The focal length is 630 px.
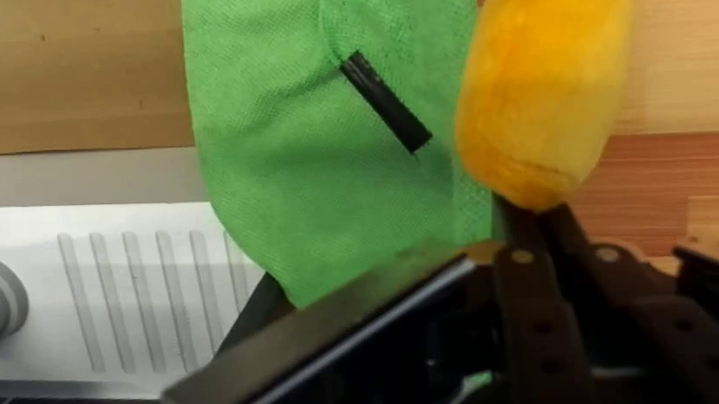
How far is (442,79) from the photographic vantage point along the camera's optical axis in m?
0.268

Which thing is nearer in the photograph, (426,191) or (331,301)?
(331,301)

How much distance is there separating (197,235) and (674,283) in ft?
0.922

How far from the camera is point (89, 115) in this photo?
45.1 cm

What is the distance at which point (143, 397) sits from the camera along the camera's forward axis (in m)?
0.406

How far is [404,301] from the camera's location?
0.366ft

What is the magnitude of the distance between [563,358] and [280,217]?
0.233 metres

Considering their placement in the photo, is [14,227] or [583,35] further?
[14,227]

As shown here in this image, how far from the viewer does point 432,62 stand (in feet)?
0.873

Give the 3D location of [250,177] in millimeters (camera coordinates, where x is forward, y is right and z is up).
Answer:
(310, -51, 12)

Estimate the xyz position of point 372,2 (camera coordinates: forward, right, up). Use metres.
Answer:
(0.260, 0.006, 0.084)

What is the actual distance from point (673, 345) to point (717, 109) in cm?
22.1

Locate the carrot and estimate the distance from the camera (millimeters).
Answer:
(551,48), 142 millimeters

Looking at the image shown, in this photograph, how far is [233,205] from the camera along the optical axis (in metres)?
0.314

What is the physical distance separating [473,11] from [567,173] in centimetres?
13.3

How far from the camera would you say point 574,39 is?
0.466ft

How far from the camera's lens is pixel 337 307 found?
11.2 centimetres

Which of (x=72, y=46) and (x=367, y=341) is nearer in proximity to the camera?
(x=367, y=341)
